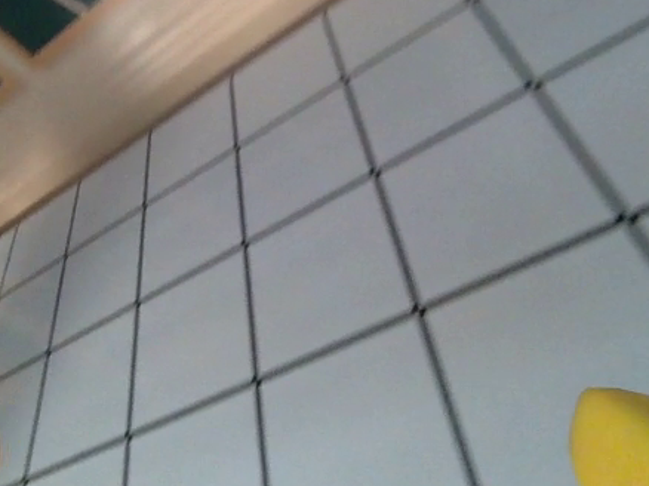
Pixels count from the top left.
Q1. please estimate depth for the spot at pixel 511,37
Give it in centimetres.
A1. 35.5 cm

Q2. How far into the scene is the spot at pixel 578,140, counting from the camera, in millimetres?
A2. 297 mm

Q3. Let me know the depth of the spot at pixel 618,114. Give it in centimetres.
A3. 29.3 cm

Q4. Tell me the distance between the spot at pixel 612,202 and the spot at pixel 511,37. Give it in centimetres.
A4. 13.5 cm

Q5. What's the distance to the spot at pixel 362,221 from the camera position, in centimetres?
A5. 34.5 cm

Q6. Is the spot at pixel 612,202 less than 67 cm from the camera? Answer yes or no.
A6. yes

